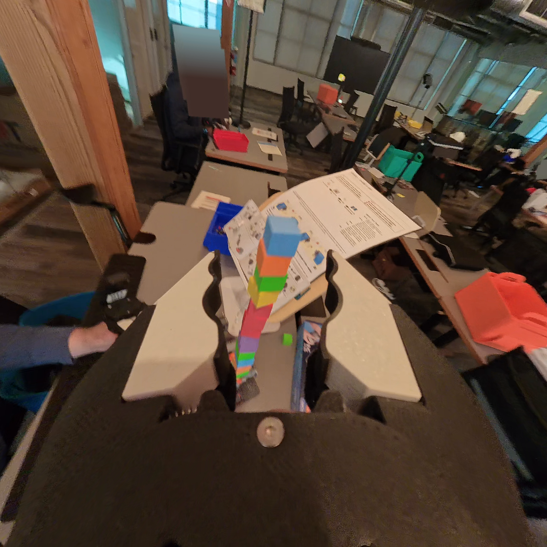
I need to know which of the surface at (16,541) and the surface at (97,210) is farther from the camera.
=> The surface at (97,210).
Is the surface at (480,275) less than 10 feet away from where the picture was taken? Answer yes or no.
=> Yes.
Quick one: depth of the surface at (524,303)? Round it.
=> 5 feet.
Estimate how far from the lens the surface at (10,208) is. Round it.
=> 7 feet.
